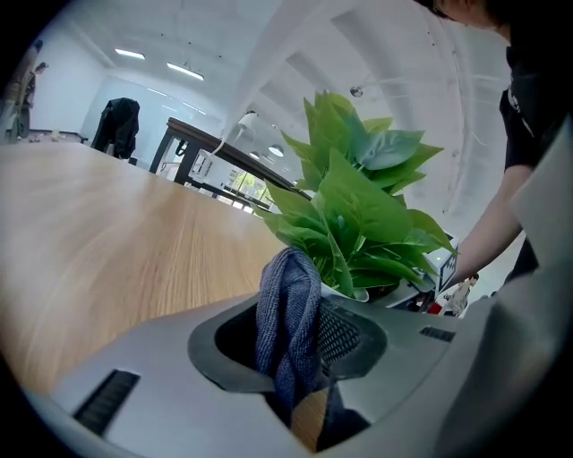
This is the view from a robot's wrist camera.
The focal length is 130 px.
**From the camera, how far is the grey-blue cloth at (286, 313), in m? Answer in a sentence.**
From the viewpoint of this photo, the grey-blue cloth at (286, 313) is 0.083 m away.

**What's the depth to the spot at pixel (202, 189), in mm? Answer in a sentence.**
Along the camera's viewing axis, the spot at pixel (202, 189) is 642 mm out.

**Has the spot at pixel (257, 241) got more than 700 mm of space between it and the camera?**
Nope.

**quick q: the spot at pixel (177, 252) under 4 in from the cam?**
Nope.

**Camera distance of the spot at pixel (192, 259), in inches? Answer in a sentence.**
The distance between the lens and the spot at pixel (192, 259) is 7.0 in.

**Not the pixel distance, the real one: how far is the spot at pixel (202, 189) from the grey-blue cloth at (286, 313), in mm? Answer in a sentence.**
The straight-line distance between the spot at pixel (202, 189) and the grey-blue cloth at (286, 313) is 757 mm.

